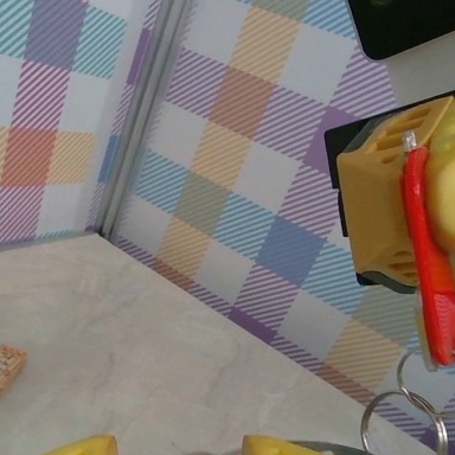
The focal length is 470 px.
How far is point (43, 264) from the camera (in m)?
0.679
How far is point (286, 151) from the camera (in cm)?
72.0
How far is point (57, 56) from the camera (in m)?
0.633
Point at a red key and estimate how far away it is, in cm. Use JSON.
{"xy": [428, 267], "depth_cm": 9.4}
